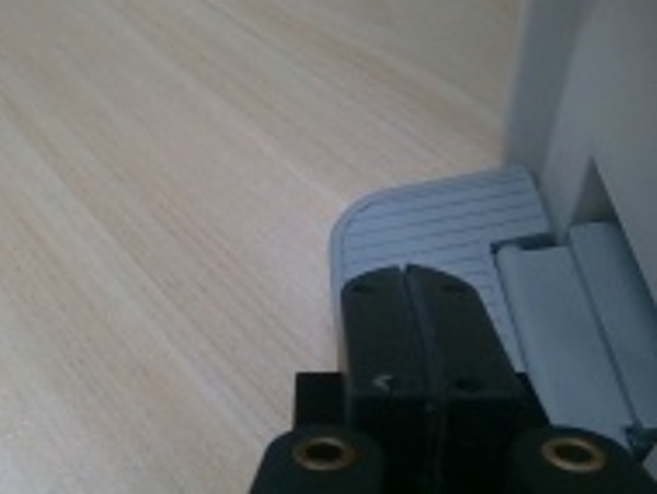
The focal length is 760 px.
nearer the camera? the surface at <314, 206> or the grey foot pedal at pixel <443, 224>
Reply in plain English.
The nearer to the camera, of the surface at <314, 206> and the grey foot pedal at pixel <443, 224>, is the grey foot pedal at pixel <443, 224>.

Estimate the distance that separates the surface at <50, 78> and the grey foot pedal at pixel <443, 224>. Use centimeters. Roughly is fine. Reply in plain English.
The distance of the surface at <50, 78> from the grey foot pedal at pixel <443, 224> is about 11 cm.

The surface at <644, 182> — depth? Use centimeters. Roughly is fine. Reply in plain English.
Seen from the camera, the surface at <644, 182> lies at a depth of 10 cm.

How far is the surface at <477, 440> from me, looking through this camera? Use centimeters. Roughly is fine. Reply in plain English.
The surface at <477, 440> is at a depth of 7 cm.

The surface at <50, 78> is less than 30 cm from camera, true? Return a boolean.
true

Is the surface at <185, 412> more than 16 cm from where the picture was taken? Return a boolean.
false

